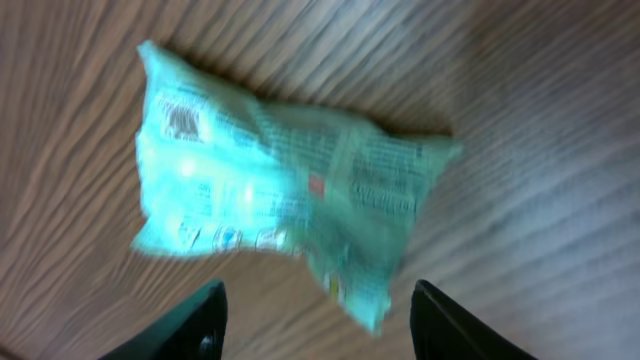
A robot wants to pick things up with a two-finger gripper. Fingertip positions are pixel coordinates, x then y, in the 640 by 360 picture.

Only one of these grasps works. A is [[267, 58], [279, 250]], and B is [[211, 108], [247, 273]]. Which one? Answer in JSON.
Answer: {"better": "A", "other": "finger_hits_object"}

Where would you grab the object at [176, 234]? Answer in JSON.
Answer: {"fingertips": [[261, 251], [294, 83]]}

